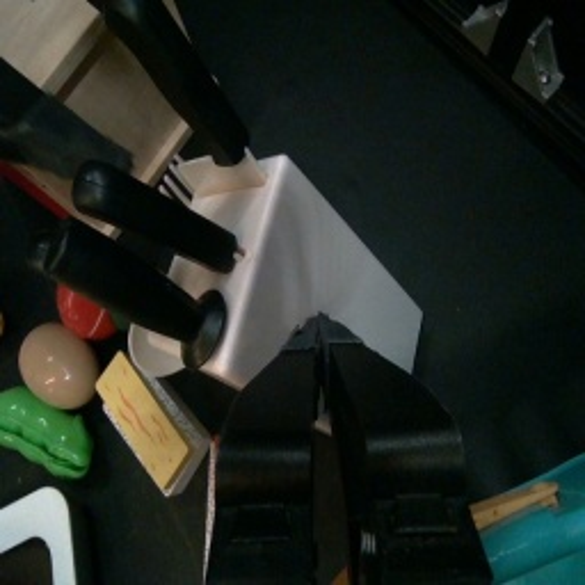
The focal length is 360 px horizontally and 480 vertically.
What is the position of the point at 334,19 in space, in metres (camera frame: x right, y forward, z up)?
(0.038, 0.334, 0.191)

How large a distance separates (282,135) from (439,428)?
0.269 meters

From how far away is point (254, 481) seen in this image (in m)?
0.071

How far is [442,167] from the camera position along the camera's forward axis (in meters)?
0.279

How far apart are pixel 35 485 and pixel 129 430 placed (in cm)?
10.2

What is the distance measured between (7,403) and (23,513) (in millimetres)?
61

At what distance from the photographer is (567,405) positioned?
224 mm

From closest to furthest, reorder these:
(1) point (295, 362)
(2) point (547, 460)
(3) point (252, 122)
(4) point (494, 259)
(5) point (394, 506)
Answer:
1. (5) point (394, 506)
2. (1) point (295, 362)
3. (2) point (547, 460)
4. (4) point (494, 259)
5. (3) point (252, 122)

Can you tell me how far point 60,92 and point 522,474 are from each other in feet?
1.119

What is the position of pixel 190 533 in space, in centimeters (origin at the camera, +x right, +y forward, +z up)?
(-7.0, 24.0, -12.3)

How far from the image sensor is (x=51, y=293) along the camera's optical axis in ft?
1.016

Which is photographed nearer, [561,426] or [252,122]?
[561,426]

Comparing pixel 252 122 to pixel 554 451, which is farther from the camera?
pixel 252 122

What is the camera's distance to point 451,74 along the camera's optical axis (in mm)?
298

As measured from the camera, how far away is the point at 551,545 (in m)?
0.108

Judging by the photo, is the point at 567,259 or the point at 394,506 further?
the point at 567,259

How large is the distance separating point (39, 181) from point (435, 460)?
28.1 centimetres

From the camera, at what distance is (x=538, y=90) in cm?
26.2

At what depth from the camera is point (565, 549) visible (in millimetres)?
107

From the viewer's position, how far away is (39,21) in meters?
0.229

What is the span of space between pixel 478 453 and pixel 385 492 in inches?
7.50

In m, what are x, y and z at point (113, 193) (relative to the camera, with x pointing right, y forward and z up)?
(-0.048, 0.095, 0.019)

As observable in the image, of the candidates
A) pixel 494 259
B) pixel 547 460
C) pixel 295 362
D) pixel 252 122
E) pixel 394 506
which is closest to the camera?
pixel 394 506
